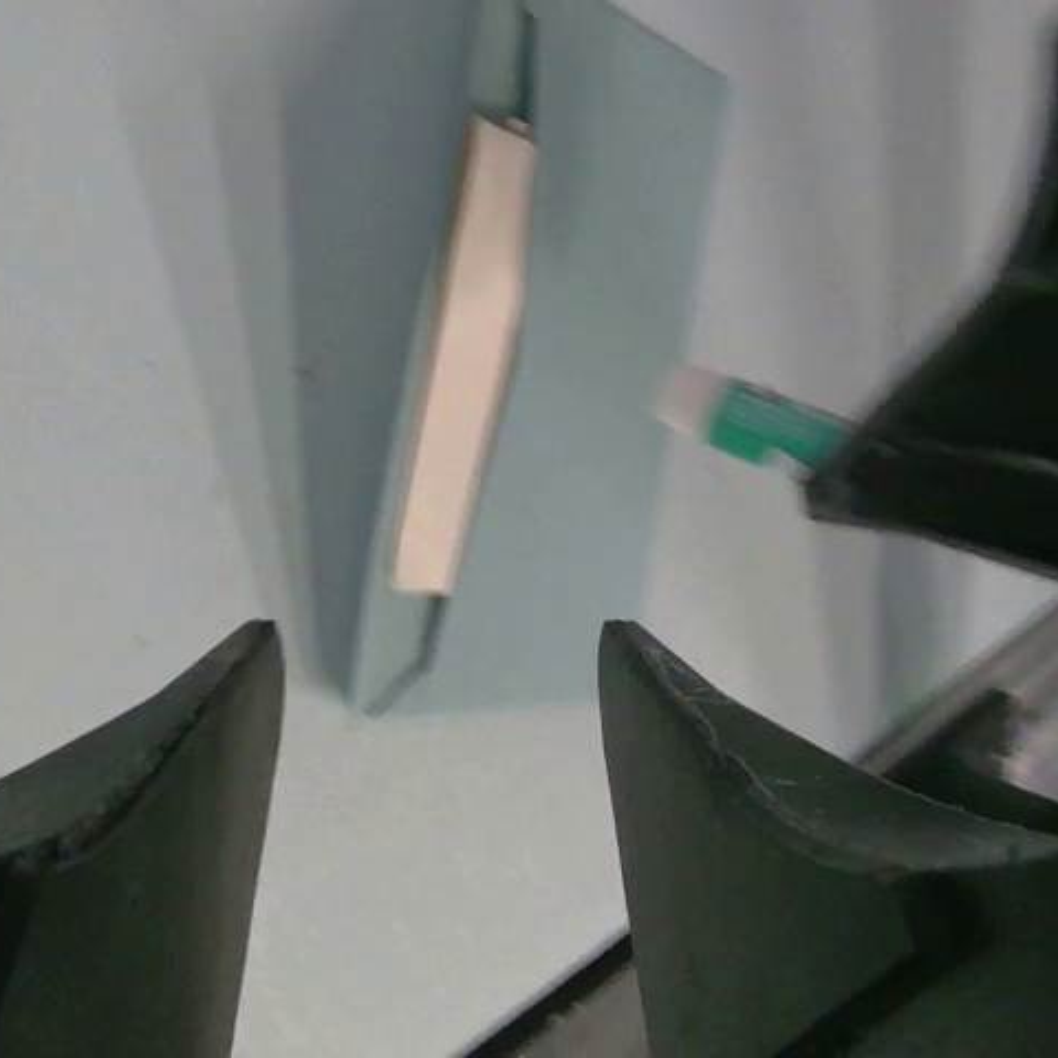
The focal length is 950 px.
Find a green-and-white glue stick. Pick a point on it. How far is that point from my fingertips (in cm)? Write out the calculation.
Where the fingertips would meet: at (441, 652), depth ≈ 14.9 cm
Green-and-white glue stick: at (739, 417), depth ≈ 24.1 cm
Ahead = object depth - fingertip depth = 24.1 - 14.9 = 9.2 cm
Right of the fingertips ≈ 7.5 cm
Down from the fingertips ≈ -4.8 cm
Straight-line distance = √(ahead² + right² + down²) = √(9.2² + 7.5² + (-4.8)²) = 12.8 cm
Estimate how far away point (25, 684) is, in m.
0.22
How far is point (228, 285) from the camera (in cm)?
23.1
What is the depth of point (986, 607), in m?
0.53
